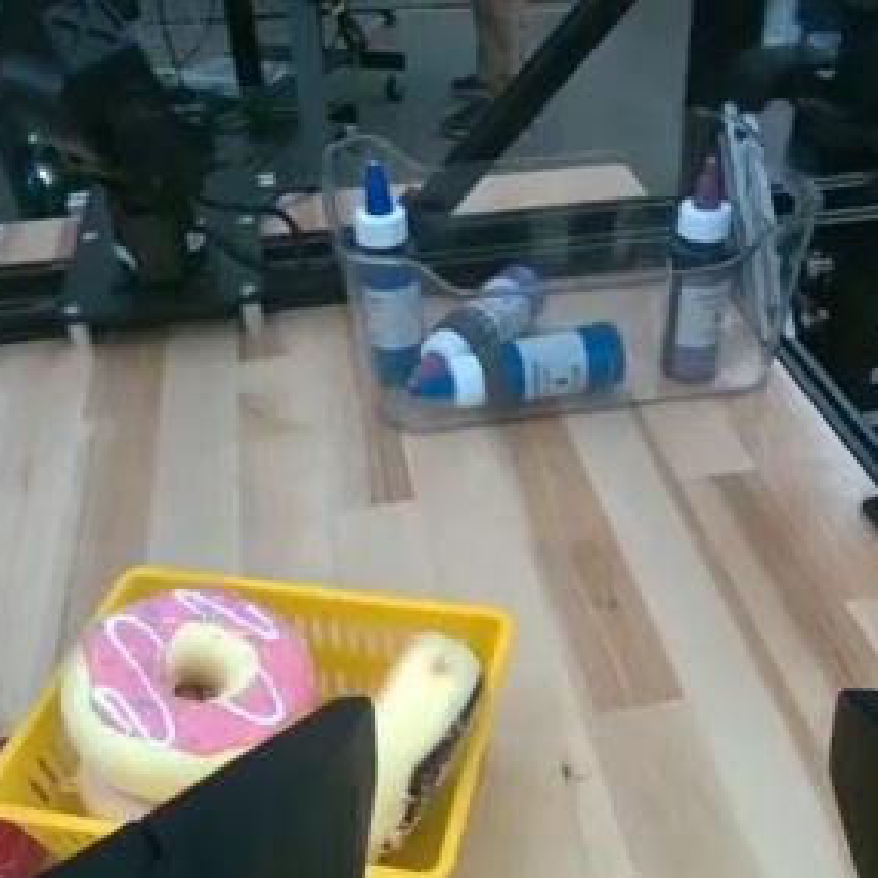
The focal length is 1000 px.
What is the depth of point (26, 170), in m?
1.938
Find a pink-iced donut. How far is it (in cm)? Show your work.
Location: (188, 673)
Opposite edges: (74, 747), (277, 620)
Span in the image = sqrt((277 - 74)^2 + (747 - 620)^2) = 239 px
Physical span: about 7.8 cm
Depth = focal length * physical span / span in the image = 1000 * 7.8 / 239 = 32.6 cm
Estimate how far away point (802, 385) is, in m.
0.588
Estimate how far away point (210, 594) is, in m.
0.361
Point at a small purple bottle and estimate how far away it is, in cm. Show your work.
Location: (698, 247)
Opposite edges: (689, 382), (709, 159)
Span in the image = sqrt((709 - 689)^2 + (382 - 159)^2) = 224 px
Physical span: about 12.0 cm
Depth = focal length * physical span / span in the image = 1000 * 12.0 / 224 = 53.6 cm
